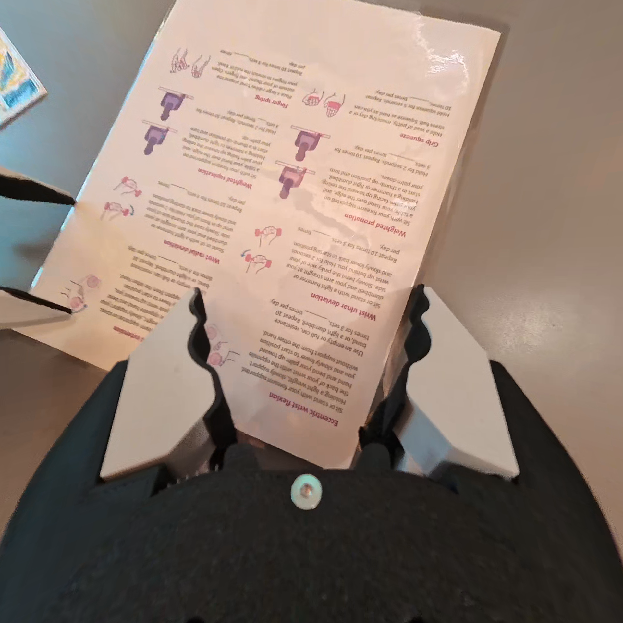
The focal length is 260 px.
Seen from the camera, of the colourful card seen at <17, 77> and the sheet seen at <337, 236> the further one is the colourful card.
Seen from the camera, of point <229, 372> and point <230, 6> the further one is point <230, 6>.
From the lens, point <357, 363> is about 0.14 m away.
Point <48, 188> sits 0.15 m from the camera.
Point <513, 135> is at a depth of 0.15 m.
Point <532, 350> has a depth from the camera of 0.14 m.
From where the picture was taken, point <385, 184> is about 0.16 m away.
